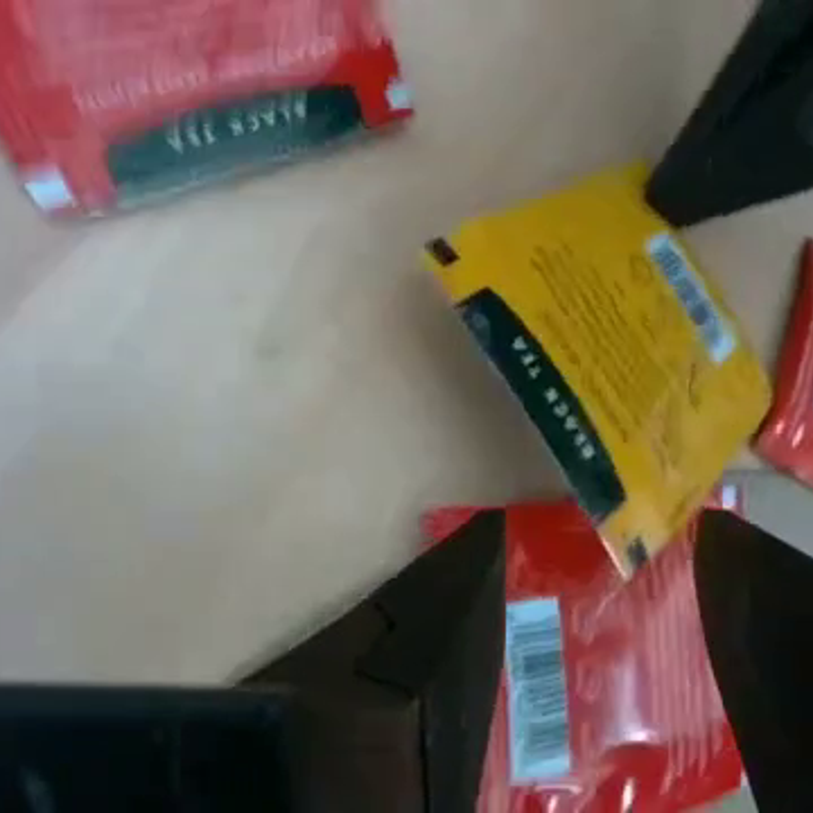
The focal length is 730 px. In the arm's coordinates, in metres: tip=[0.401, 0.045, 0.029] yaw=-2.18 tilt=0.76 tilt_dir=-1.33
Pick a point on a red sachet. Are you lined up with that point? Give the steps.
Red sachet: pixel (588, 676)
Where the gripper would land if lowered straight down: (474, 547)
Gap right in the image ≈ 0.022 m
Gap up in the image ≈ -0.024 m
Image right, in the arm's axes = (cos(yaw), sin(yaw)) = (cos(-2.18), sin(-2.18)) = (-0.572, -0.820)
Image up, in the arm's axes = (-sin(yaw), cos(yaw)) = (0.820, -0.572)
Move = gap right × image right + gap up × image up = 0.022 × (-0.572, -0.820) + (-0.024) × (0.820, -0.572) = (-0.032, -0.004) m
Target = tip + move = (0.401, 0.045) + (-0.032, -0.004) = (0.369, 0.041) m
Length of the move = √((-0.032)² + (-0.004)²) = 0.032 m
Lined up (within 0.02 m)? 0.032 ≥ 0.02, so no
